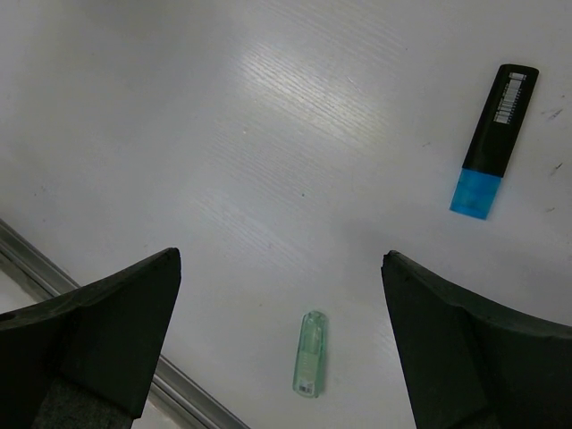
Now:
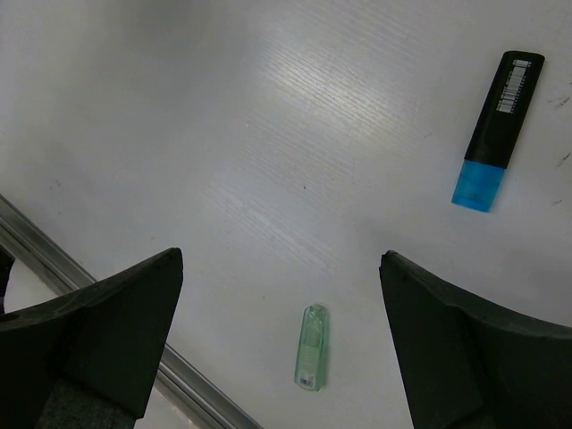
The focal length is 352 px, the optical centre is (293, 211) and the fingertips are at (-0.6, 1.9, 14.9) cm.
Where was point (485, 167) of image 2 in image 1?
[483, 176]
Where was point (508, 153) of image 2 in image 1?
[504, 162]
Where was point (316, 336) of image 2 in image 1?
[315, 343]
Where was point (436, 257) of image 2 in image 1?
[435, 263]
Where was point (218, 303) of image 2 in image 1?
[212, 311]
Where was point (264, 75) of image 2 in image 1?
[263, 83]
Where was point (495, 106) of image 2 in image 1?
[492, 117]
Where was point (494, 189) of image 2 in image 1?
[491, 196]
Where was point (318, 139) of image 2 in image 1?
[317, 147]
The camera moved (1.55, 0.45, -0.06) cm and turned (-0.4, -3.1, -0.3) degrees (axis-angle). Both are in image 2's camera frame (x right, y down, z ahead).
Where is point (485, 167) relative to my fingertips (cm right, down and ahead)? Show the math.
Match in image 1: (483, 176)
Lens distortion: small
With the camera's turn undone = (483, 176) rotated by (0.4, 3.1, 0.3) degrees = (509, 173)
Parallax in x = 509 - 485 = 24 px
Pixels from centre = 509 - 293 = 216 px
Depth = (focal length × move right - pixels from centre × move ahead) / parallax = (352 × 1.55 - 216 × (-0.06)) / 24 = (545.6 - (-12.96)) / 24 = 558.56 / 24 = 23.3 cm
Right of the camera = (x - centre x) × depth / focal length = (485 - 293) × 23.3 / 352 = 12.7 cm
Down from the camera = (y - centre y) × depth / focal length = (167 - 211) × 23.3 / 352 = -2.9 cm
Offset = (right, down, depth) - fingertips = (12.7, -2.9, 23.3) - (-0.6, 1.9, 14.9) = (13.3, -4.8, 8.4) cm
Is that point where the fingertips would close? no
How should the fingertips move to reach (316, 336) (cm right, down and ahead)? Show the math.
Match in image 1: (315, 343)
Lens distortion: small
With the camera's turn undone = (315, 343) rotated by (0.4, 3.1, 0.3) degrees = (333, 341)
Parallax in x = 333 - 316 = 17 px
Pixels from centre = 333 - 293 = 40 px
Depth = (focal length × move right - pixels from centre × move ahead) / parallax = (352 × 1.55 - 40 × (-0.06)) / 17 = (545.6 - (-2.4)) / 17 = 548 / 17 = 32.2 cm
Right of the camera = (x - centre x) × depth / focal length = (316 - 293) × 32.2 / 352 = 2.1 cm
Down from the camera = (y - centre y) × depth / focal length = (336 - 211) × 32.2 / 352 = 11.4 cm
Offset = (right, down, depth) - fingertips = (2.1, 11.4, 32.2) - (-0.6, 1.9, 14.9) = (2.7, 9.5, 17.3) cm
Is that point where the fingertips would close? no
